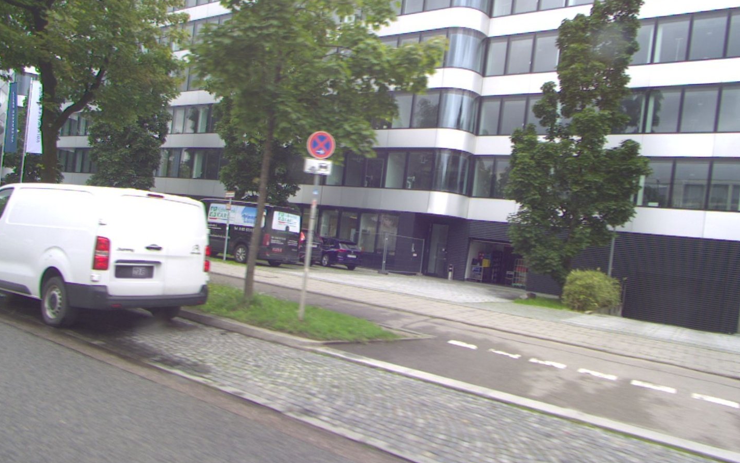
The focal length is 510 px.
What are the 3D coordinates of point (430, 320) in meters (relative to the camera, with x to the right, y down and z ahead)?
(1.19, 1.67, 9.85)

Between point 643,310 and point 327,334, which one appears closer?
point 327,334

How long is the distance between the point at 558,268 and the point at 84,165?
45.2 meters

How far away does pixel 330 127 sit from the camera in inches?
349

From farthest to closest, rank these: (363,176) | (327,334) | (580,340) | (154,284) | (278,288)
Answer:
(363,176) > (278,288) > (580,340) > (327,334) > (154,284)

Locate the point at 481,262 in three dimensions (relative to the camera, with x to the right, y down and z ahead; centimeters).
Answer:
(637, 173, 2911)

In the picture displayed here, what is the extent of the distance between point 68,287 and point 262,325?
2.68 meters

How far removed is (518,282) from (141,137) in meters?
26.0

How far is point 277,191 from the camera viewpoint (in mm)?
27625

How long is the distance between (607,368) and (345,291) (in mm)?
6819

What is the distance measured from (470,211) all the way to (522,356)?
812 inches

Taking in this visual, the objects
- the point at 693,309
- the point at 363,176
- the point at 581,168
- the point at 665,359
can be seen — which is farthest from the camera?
the point at 363,176

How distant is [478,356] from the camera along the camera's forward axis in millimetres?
7460

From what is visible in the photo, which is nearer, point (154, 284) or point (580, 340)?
point (154, 284)

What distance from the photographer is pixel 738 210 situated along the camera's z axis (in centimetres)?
2550

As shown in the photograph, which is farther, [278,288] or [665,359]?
[278,288]

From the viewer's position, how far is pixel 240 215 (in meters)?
19.4

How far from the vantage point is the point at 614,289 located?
19.1m

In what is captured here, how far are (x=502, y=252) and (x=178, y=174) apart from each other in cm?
2691

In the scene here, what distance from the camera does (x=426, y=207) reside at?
27426 millimetres

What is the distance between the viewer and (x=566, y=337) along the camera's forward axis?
9.35 metres

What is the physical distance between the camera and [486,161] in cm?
2924

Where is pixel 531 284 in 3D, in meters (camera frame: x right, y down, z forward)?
(8.23, 2.60, 25.74)
